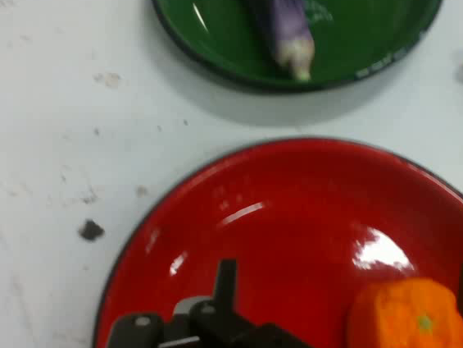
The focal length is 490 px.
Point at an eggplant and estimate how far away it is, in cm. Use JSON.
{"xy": [277, 7], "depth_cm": 35.0}
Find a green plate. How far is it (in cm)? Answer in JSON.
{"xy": [365, 28], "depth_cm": 37.5}
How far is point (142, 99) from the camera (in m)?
0.364
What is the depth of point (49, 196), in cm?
33.8
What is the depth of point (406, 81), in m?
0.364
